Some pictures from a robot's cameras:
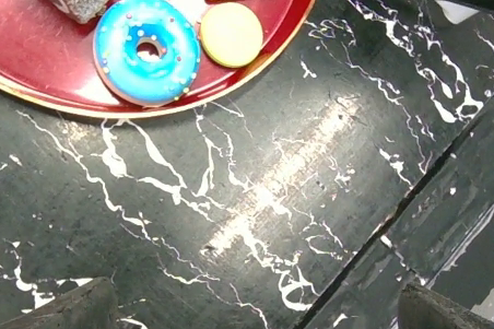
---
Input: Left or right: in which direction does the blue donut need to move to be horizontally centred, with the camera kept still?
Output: right
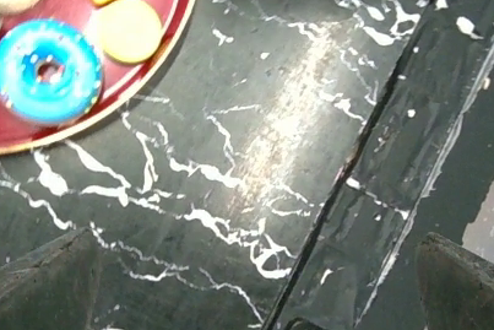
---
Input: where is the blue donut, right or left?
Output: left
